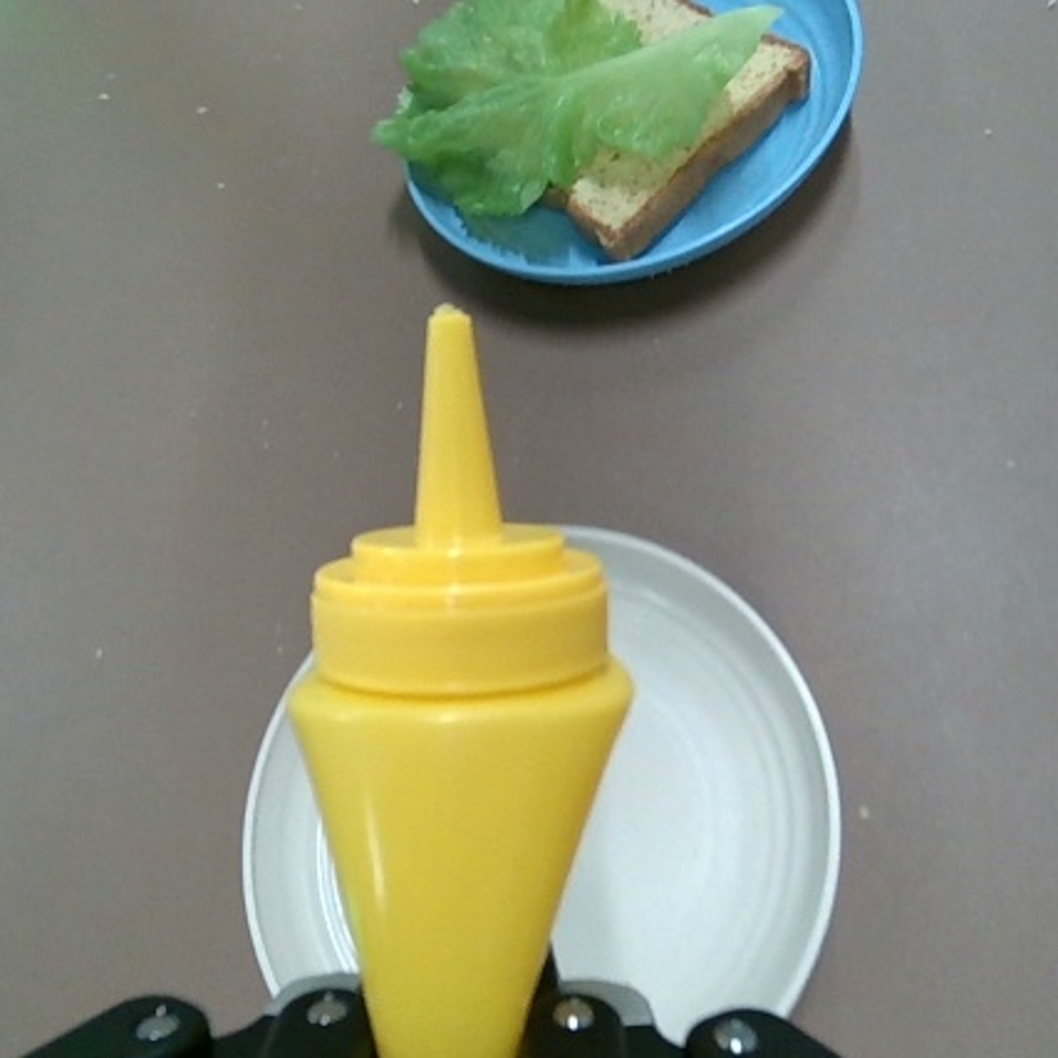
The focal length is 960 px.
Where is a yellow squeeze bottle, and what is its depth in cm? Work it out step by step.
Position in the image: (462, 702)
Edge pixels: (291, 711), (596, 790)
Apparent size = sqrt((596 - 291)**2 + (790 - 711)**2) = 315 px
Physical size ~ 3.6 cm
Distance from the camera = focal length * physical size / apparent size = 960 * 3.6 / 315 = 11.0 cm
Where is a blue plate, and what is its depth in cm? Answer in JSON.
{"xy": [538, 246], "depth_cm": 40.4}
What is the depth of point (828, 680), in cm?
31.9
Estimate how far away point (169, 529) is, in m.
0.420
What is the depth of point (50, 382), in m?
0.473
